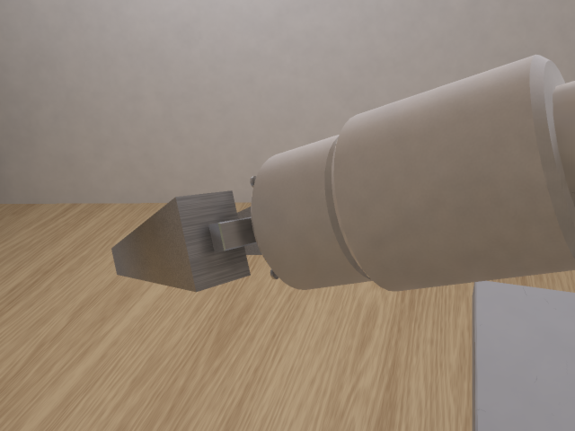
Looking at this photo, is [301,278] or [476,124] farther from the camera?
[301,278]

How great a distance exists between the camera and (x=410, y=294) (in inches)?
72.64

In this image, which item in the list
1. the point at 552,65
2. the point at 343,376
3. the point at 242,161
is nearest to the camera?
the point at 552,65

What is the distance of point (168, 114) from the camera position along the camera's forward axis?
2.331 meters

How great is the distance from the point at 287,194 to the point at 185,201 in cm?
3.8

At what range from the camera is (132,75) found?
7.425ft

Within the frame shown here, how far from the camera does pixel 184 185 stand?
2472 mm

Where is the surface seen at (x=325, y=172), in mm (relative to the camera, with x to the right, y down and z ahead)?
(14, -16, 206)

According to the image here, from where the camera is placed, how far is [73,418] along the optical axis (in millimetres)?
1390

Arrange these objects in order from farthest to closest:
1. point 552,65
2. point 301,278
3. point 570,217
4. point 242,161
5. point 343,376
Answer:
point 242,161 → point 343,376 → point 301,278 → point 552,65 → point 570,217

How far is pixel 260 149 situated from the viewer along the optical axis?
2391 mm

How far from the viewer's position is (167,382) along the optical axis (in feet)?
4.912

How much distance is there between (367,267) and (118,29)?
2226 millimetres

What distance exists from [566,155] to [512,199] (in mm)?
20

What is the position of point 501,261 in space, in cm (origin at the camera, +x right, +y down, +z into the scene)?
(6.7, 1.4, 17.6)

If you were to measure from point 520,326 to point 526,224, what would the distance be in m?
0.589

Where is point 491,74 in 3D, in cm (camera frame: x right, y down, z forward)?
(6.4, -4.4, 17.8)

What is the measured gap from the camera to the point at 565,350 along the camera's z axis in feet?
2.142

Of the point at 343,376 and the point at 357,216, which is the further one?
the point at 343,376

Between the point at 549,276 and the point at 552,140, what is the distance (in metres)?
1.970

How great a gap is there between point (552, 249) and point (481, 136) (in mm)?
39

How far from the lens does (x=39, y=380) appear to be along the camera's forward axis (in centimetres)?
151.4

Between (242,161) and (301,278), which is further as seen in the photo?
(242,161)
